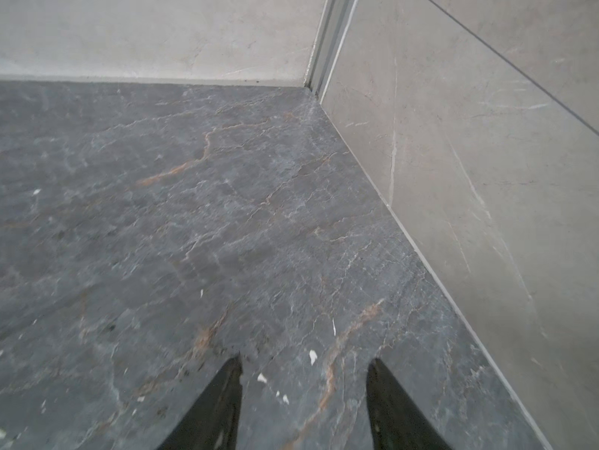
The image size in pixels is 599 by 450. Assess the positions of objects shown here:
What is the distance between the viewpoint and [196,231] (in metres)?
0.258

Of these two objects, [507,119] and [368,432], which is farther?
[507,119]

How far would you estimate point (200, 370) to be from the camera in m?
0.200

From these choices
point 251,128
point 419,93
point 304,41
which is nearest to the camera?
point 419,93

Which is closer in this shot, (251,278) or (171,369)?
(171,369)

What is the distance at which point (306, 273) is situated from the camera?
264mm

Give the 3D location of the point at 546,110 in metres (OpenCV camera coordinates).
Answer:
(0.222, -0.096, 0.217)

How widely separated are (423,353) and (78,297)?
312mm

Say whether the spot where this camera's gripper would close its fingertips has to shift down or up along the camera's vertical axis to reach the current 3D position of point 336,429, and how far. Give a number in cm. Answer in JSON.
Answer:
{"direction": "down", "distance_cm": 10.2}

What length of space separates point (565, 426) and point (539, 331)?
0.090 m

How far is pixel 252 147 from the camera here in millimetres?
339

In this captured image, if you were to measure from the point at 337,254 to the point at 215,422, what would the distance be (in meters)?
0.229

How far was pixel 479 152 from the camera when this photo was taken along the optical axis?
0.888 ft

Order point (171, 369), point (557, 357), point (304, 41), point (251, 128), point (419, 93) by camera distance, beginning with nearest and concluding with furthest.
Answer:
point (171, 369) → point (557, 357) → point (419, 93) → point (251, 128) → point (304, 41)

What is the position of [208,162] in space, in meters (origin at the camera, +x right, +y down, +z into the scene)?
(-0.109, -0.071, 0.307)

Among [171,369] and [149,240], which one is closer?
[171,369]

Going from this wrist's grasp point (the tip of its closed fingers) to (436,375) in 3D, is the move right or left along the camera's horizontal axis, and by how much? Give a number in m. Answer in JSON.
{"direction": "right", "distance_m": 0.133}

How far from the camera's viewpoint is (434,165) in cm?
31.7

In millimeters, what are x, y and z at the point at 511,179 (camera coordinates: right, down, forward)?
(218, -44, 250)

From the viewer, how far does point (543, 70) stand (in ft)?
0.701

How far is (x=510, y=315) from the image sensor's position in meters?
0.272

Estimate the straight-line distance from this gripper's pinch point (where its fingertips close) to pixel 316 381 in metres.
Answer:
0.142

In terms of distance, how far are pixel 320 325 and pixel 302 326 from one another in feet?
0.057

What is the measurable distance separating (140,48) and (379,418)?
44.8 centimetres

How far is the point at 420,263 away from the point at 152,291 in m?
0.296

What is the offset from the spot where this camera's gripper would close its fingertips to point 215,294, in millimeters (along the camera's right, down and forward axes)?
(-78, 8, 137)

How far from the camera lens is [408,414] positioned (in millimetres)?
63
